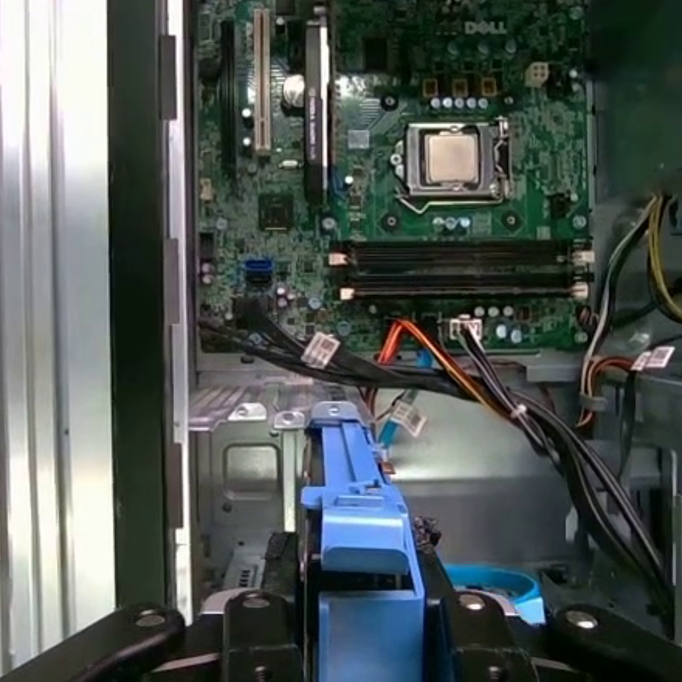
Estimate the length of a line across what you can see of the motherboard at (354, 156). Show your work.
Real size ≈ 24.4 cm
Opposite edges: (197, 156), (588, 156)
Apparent size = 588 − 197 = 391 px
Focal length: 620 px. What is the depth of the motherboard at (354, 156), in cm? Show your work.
Depth = focal length × real size ÷ apparent size = 620 × 24.4 ÷ 391 = 38.7 cm
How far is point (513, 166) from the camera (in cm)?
38.3
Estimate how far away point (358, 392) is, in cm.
33.1
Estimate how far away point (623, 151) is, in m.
0.359
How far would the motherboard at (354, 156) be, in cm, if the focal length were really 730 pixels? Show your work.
Depth = focal length × real size ÷ apparent size = 730 × 24.4 ÷ 391 = 45.6 cm
